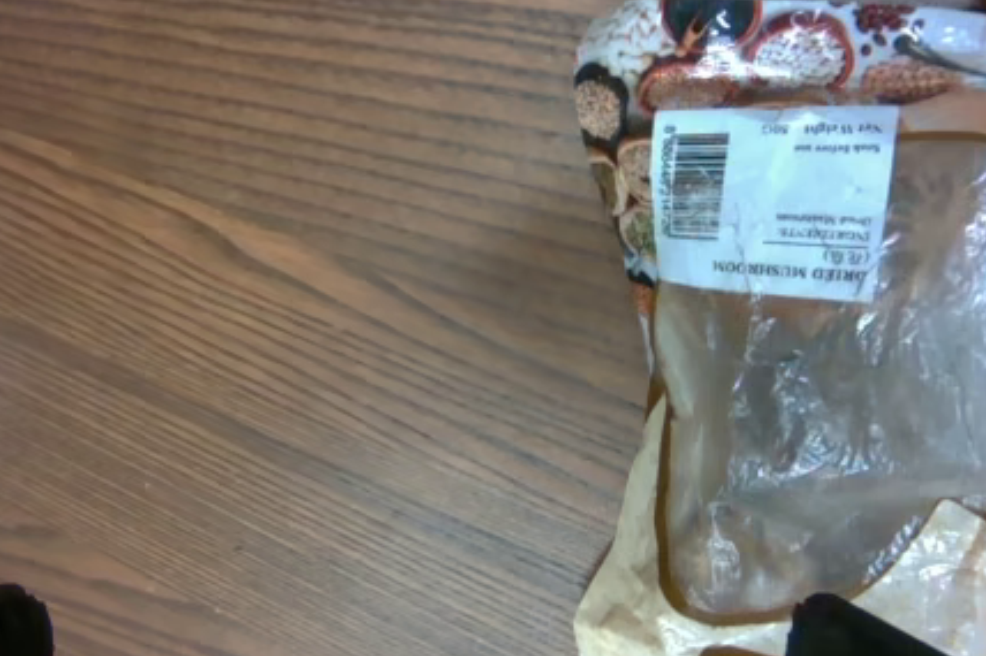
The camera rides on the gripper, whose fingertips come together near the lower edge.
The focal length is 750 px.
What's the horizontal offset of the packet near (x=883, y=164) from the tool tip in this view? Answer in a sentence. The horizontal offset in the image from the tool tip to the packet near (x=883, y=164) is 0.088 m to the right.
0.058 m forward along the gripper axis — would that still leave it short of the packet near (x=883, y=164)? Yep.
From the wrist camera's point of view, how high or low is the packet near (x=883, y=164) relative to the gripper's aim? Answer in a sentence. The gripper's vertical error to the packet near (x=883, y=164), expressed in its own frame, is 0.045 m up.
